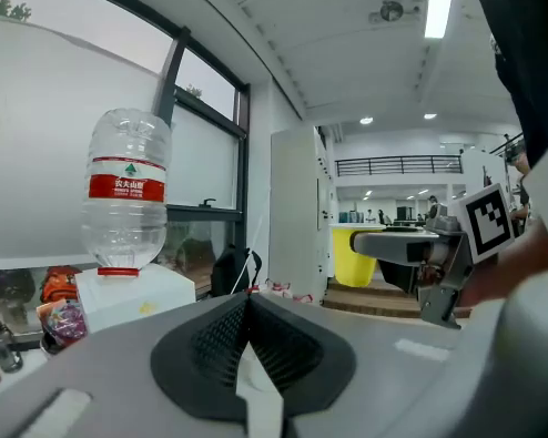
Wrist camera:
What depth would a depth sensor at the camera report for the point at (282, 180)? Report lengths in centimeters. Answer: The distance from the camera to the point at (282, 180) is 147 cm.
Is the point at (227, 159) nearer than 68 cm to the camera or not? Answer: No.
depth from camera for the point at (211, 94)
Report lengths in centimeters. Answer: As far as I can tell, the point at (211, 94) is 121 cm from the camera.
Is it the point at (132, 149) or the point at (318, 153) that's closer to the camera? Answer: Of the two, the point at (132, 149) and the point at (318, 153), the one nearest the camera is the point at (132, 149).
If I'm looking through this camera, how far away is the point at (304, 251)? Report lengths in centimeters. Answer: The point at (304, 251) is at a depth of 139 cm.
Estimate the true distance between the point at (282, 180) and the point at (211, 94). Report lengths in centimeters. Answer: The point at (282, 180) and the point at (211, 94) sit about 101 cm from each other.
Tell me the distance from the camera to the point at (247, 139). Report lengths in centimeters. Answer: The point at (247, 139) appears at a camera distance of 159 cm.
